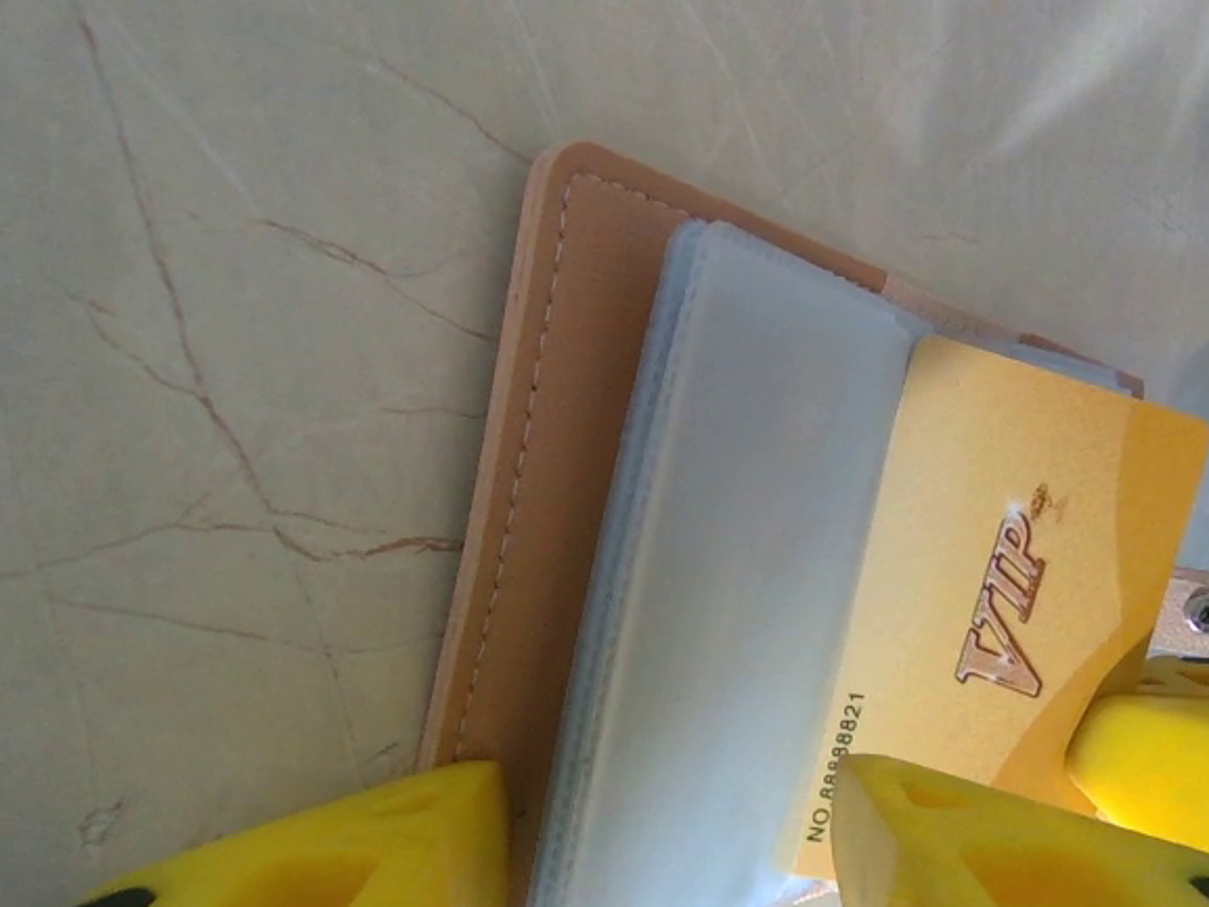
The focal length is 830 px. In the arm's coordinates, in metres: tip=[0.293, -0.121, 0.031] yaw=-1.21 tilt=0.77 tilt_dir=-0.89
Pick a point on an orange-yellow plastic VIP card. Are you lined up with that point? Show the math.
Orange-yellow plastic VIP card: pixel (1036, 497)
Where the gripper would land if lowered straight down: (647, 788)
Error right in the image ≈ 0.067 m
Error up in the image ≈ 0.026 m
Image right, in the arm's axes = (cos(yaw), sin(yaw)) = (cos(-1.21), sin(-1.21)) = (0.353, -0.936)
Image up, in the arm's axes = (-sin(yaw), cos(yaw)) = (0.936, 0.353)
Move = error right × image right + error up × image up = 0.067 × (0.353, -0.936) + 0.026 × (0.936, 0.353) = (0.048, -0.054) m
Target = tip + move = (0.293, -0.121) + (0.048, -0.054) = (0.341, -0.175) m
Distance to move = √(0.048² + (-0.054)²) = 0.072 m
Lined up (within 0.02 m)? 0.072 ≥ 0.02, so no
